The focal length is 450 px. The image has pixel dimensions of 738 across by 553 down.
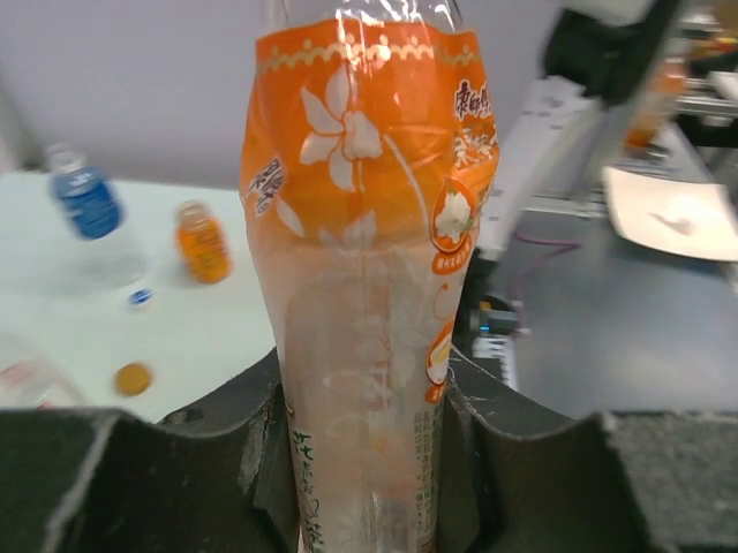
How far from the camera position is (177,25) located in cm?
65.8

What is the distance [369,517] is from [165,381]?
51.2 cm

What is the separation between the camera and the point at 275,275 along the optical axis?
85mm

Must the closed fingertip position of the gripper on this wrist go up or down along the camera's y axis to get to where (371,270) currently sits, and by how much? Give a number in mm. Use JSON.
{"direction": "up", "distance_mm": 19}

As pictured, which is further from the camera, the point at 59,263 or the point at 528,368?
the point at 59,263

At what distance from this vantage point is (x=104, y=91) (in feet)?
2.43

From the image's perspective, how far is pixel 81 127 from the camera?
793 mm

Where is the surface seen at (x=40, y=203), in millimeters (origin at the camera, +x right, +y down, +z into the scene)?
(-554, -128, 744)

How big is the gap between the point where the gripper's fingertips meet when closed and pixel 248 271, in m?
0.55

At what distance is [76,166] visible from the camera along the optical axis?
0.52 m

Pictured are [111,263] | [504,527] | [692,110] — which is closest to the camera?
[504,527]

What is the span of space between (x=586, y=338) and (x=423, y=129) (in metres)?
0.62

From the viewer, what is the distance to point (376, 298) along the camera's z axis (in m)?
0.08

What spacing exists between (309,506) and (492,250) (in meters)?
0.43

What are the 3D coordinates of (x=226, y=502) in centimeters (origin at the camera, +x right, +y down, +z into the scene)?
(-2.0, 3.1, 6.1)

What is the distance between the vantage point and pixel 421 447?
95mm

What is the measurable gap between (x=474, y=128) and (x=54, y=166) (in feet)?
1.92

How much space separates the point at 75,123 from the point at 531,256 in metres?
0.82

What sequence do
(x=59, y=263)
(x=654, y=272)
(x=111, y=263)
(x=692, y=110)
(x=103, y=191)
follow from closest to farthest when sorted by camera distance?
(x=103, y=191), (x=111, y=263), (x=59, y=263), (x=654, y=272), (x=692, y=110)

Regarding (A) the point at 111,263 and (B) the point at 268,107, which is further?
(A) the point at 111,263

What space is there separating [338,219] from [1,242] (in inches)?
32.57

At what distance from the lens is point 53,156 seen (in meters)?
0.51

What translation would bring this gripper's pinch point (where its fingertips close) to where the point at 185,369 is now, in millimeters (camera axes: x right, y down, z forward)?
(-229, 92, 403)

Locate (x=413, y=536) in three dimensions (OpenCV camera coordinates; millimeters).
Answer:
(9, 58, 102)

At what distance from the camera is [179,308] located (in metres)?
0.61

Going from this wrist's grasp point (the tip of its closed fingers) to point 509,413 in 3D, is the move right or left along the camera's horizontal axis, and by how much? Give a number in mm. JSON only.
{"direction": "right", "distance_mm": 25}
